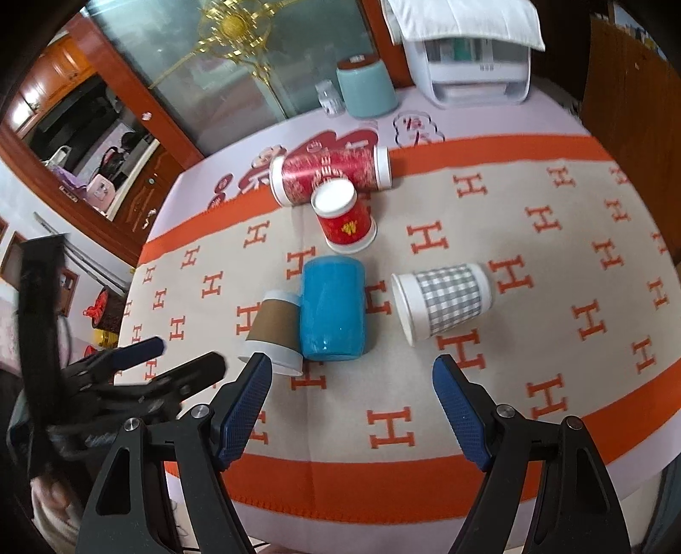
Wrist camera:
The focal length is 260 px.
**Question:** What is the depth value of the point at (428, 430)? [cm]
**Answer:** approx. 24.8 centimetres

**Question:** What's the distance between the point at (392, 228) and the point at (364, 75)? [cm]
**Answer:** approx. 36.5 centimetres

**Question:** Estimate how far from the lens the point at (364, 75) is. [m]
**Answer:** approx. 0.406 metres

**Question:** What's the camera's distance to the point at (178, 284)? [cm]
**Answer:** approx. 46.6 centimetres

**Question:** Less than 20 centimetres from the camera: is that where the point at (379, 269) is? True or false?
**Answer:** false

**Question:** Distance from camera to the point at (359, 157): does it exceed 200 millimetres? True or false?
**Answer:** true

